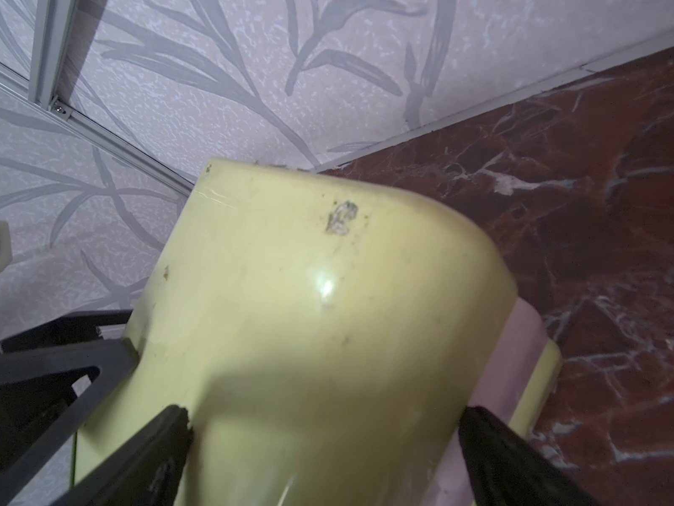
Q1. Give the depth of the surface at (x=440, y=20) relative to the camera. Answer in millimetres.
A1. 316 mm

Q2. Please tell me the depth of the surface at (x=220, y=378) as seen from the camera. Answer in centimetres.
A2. 10 cm

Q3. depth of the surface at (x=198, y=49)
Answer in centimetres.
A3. 40 cm

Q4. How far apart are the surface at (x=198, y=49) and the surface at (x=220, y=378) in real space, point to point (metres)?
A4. 0.46 m

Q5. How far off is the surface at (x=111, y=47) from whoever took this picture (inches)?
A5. 17 in

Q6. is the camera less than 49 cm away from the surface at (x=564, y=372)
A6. yes

